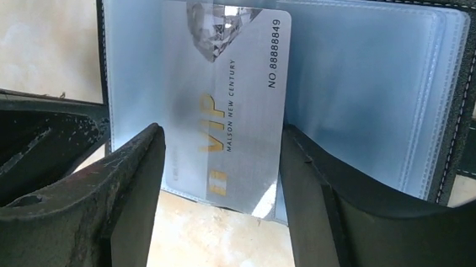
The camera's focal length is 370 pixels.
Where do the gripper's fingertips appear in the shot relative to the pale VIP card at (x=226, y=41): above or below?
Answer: Below.
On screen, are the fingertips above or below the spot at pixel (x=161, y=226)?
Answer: Above.
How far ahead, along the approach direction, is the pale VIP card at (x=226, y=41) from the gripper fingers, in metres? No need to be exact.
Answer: Roughly 0.02m.
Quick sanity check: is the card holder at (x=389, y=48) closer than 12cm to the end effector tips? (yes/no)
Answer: yes
